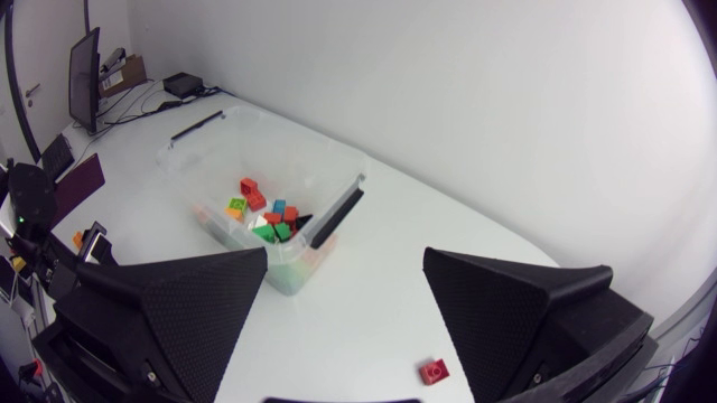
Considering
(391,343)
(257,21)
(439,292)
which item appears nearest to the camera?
(439,292)

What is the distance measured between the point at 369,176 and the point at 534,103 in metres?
0.395

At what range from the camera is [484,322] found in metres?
0.065

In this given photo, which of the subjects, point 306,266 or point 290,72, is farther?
point 290,72

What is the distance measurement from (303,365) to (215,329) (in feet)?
0.954

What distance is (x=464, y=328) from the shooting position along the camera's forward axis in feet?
0.250

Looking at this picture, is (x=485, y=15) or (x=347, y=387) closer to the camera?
(x=347, y=387)

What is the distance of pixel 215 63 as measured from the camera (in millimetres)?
842

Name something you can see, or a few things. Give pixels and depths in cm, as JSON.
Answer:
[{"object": "container", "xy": [213, 148], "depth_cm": 39.8}, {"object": "small red brick", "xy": [433, 371], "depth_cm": 26.9}]

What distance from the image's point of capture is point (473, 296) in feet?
0.240

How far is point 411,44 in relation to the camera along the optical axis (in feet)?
1.441

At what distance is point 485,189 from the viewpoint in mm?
517

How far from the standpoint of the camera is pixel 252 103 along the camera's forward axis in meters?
0.834

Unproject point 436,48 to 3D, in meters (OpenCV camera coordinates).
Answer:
(0.169, -0.270, 0.417)

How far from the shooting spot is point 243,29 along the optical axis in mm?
662

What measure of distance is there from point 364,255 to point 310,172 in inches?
6.66

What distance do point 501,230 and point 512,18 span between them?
1.451ft

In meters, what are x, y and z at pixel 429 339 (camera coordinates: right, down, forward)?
(0.123, 0.228, 0.323)
